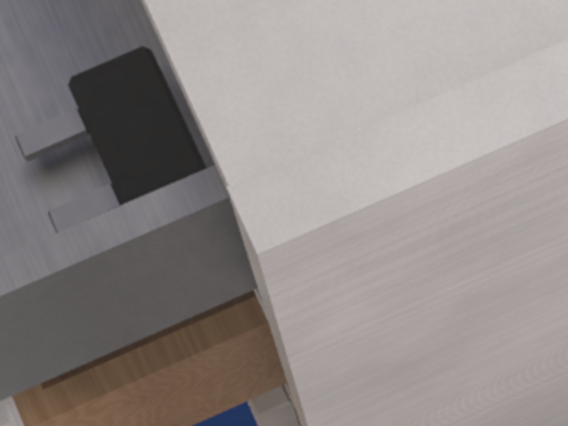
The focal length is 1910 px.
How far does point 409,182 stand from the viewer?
14.63 inches

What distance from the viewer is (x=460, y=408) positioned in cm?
58.7

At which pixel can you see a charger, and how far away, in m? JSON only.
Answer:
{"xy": [119, 133], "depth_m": 0.468}

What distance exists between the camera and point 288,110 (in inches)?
14.91

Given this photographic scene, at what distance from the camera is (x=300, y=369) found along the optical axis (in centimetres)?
46.2

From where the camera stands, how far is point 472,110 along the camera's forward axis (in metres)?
0.375

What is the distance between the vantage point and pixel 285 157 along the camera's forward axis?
0.376m

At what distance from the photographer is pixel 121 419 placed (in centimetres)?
53.2

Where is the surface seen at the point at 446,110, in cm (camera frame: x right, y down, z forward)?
(3.2, -2.0, 37.6)

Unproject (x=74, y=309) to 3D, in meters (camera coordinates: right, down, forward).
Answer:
(-0.047, 0.022, 0.433)

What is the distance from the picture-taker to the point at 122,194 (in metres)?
0.463
